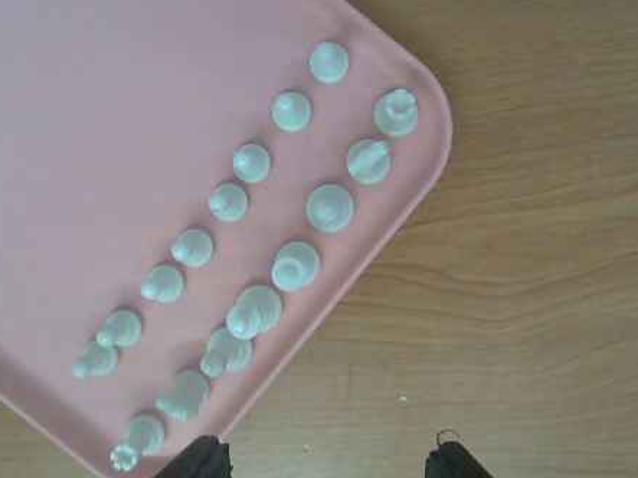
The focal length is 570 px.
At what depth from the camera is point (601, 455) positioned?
0.781ft

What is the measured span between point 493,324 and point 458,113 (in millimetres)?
90

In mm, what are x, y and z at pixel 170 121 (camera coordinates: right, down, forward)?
(-63, -49, 242)

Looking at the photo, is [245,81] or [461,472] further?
[245,81]

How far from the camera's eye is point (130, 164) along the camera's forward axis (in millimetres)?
244

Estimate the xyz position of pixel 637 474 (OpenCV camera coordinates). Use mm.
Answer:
(139, 103, 237)

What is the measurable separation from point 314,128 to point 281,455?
14.4cm

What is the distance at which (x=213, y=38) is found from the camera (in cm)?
23.9

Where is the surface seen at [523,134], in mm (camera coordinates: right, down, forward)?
(85, -43, 234)

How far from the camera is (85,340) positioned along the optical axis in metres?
0.25

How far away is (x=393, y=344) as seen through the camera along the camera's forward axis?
243 mm

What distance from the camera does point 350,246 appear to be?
23.8 cm

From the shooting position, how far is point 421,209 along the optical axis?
0.785 feet

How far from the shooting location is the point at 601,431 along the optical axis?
23.8 cm

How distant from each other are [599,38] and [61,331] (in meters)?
0.26

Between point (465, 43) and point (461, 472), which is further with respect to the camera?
point (465, 43)

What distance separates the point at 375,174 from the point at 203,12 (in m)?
0.10

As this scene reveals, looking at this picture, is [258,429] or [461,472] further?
[258,429]

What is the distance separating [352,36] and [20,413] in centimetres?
21.3

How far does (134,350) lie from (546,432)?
7.26 inches

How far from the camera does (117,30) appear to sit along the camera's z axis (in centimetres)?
24.2
